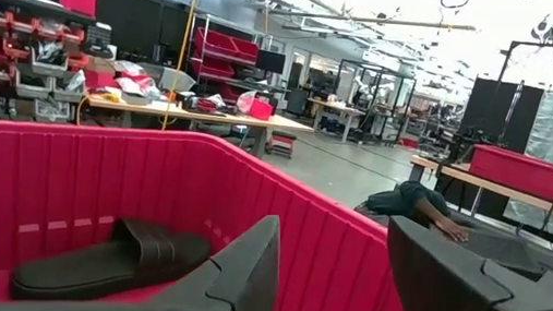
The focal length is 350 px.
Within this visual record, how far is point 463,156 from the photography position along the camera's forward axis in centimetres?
308.9

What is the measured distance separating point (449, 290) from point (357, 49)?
6.692 meters

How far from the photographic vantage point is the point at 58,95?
1.902 m

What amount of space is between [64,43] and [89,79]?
1.025 feet

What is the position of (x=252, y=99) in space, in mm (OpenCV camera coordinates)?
(-199, -475, 3062)

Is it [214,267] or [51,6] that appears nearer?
[214,267]

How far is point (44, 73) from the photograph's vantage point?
6.064ft

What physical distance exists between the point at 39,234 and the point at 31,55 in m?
1.695

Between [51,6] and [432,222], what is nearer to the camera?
[51,6]

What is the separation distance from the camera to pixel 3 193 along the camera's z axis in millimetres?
458

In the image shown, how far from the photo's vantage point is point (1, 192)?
1.499 feet

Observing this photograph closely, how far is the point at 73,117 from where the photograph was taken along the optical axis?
2036mm

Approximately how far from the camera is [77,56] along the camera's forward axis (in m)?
1.997

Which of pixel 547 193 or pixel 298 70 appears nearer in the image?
pixel 547 193

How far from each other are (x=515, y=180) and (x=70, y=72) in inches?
112.39

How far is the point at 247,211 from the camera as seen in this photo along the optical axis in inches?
20.27

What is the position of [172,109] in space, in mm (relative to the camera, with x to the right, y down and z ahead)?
(-682, -302, 2395)

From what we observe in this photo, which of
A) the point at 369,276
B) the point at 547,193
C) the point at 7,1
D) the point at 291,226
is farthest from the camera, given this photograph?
the point at 547,193

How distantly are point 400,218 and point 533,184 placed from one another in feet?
9.051

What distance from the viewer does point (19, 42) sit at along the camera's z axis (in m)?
1.801

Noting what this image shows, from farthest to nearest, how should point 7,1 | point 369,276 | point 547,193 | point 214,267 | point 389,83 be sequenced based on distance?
point 389,83 > point 547,193 > point 7,1 > point 369,276 > point 214,267

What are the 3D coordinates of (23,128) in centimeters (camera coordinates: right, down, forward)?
(-30.6, -3.3, 44.6)

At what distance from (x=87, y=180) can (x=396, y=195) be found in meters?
2.205
